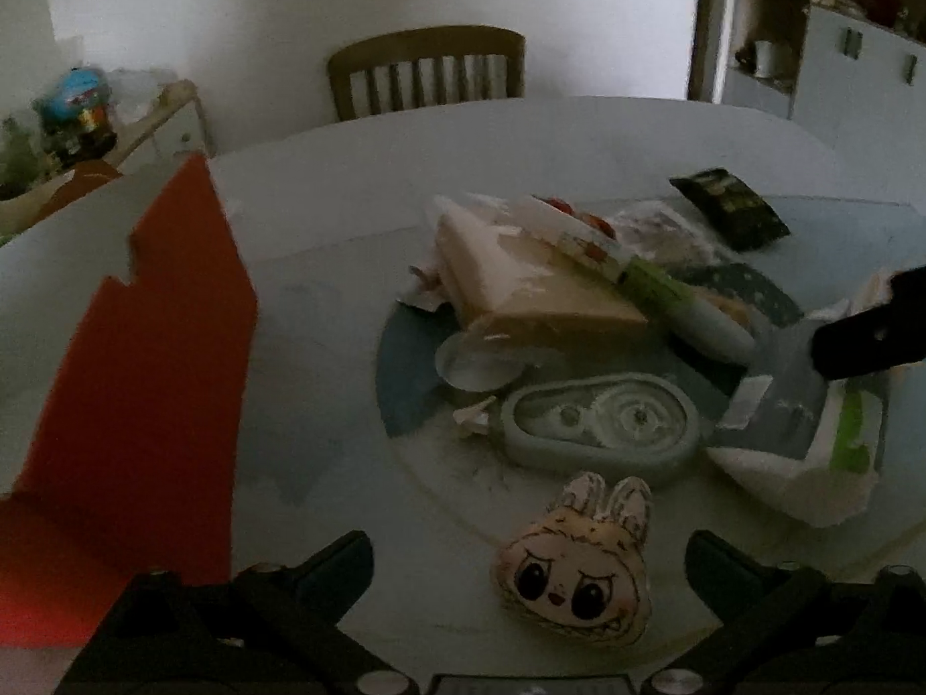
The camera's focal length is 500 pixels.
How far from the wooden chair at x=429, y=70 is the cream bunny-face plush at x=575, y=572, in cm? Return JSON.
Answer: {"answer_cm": 123.0}
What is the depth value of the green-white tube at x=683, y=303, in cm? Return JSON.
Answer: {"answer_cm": 22.7}
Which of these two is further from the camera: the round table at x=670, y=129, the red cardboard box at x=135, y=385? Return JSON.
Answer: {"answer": "round table"}
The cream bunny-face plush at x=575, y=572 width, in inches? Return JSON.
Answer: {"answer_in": 1.7}
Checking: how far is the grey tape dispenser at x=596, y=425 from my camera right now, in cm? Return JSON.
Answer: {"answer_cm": 19.8}
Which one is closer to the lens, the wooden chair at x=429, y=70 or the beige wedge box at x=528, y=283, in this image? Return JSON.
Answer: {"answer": "beige wedge box"}
